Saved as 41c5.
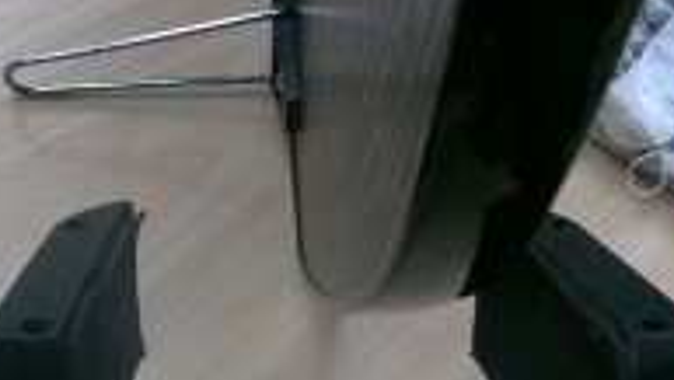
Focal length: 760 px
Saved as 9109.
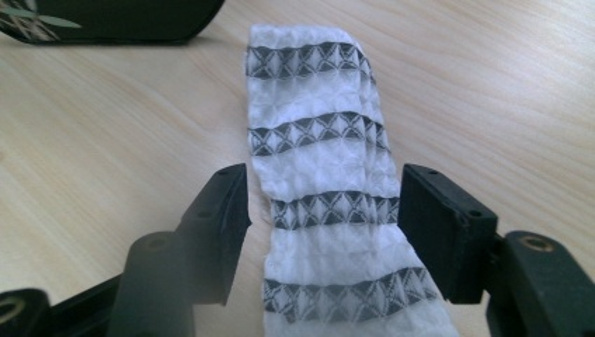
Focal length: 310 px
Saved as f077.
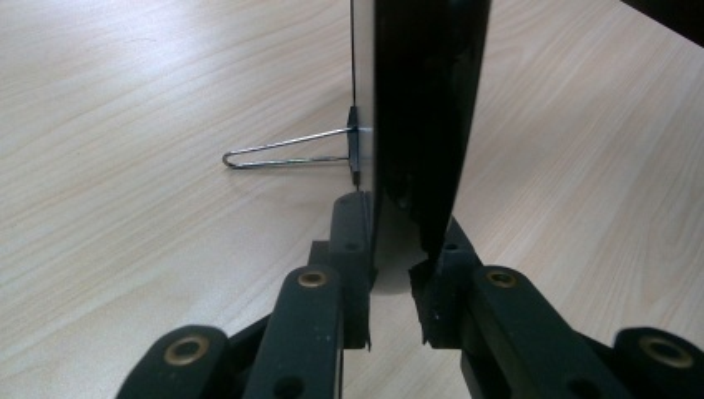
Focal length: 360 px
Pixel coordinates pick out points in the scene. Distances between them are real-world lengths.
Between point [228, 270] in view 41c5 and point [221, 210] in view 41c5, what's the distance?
Just about 0.016 metres.
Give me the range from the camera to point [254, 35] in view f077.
About 0.258 metres from the camera.
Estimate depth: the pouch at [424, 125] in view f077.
It's 0.052 metres away.
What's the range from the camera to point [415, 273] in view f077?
It's roughly 0.075 metres from the lens.
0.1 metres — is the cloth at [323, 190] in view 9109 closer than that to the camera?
No
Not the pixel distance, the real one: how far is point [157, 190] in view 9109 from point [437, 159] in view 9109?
approx 0.150 metres
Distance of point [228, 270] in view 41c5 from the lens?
0.178 metres, roughly.
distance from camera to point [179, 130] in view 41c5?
Around 0.196 metres.
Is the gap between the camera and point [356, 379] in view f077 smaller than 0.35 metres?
Yes
